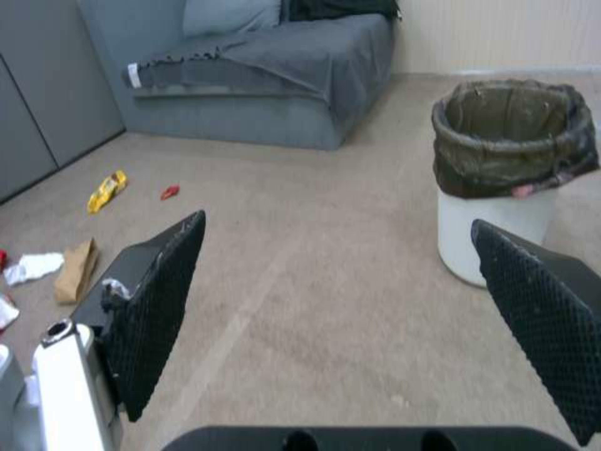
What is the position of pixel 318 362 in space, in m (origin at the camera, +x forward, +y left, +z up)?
(0.593, -0.034, -0.188)

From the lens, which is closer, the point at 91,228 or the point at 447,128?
the point at 447,128

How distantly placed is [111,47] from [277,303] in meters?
1.540

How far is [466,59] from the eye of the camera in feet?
5.000

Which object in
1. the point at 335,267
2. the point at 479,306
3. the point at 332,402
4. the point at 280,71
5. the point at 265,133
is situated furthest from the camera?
the point at 265,133

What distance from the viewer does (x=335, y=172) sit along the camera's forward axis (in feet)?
3.574

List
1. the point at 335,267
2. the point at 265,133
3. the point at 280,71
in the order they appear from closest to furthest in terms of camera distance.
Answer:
1. the point at 335,267
2. the point at 280,71
3. the point at 265,133

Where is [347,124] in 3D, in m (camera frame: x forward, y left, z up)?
(1.224, -0.184, 0.317)

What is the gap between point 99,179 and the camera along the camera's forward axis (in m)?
1.443

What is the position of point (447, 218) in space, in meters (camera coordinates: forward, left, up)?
(0.645, -0.306, 0.021)

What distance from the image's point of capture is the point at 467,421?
473 mm

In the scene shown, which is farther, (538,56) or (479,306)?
(538,56)

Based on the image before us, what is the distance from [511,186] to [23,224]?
1680mm

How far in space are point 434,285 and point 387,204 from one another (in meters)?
0.282

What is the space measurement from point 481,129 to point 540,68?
3.467ft

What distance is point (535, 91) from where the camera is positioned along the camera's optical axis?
0.614 metres

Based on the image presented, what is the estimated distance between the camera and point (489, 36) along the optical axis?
1442 millimetres

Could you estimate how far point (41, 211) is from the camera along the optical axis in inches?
52.04

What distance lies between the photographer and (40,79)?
152.3 centimetres

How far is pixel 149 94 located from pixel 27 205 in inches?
26.18

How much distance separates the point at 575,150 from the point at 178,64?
140.2 centimetres

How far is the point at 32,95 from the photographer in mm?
1507

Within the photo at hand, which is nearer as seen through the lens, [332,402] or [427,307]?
[332,402]
